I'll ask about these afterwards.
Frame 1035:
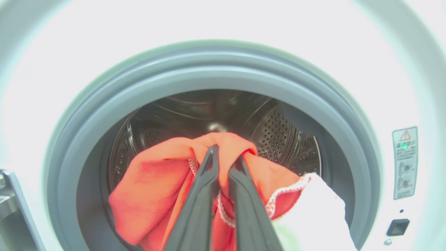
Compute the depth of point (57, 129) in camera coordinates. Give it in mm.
135 millimeters or so.
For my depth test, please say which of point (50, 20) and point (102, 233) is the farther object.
That would be point (102, 233).
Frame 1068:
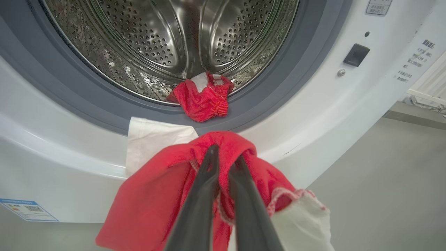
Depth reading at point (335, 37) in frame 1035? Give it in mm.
About 122 millimeters.
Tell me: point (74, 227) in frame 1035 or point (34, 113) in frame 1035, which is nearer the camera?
It looks like point (34, 113) in frame 1035 is nearer.
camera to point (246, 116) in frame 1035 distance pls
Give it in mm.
Roughly 483 millimeters.
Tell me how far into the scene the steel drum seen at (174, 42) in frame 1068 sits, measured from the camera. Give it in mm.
About 484 millimeters from the camera.
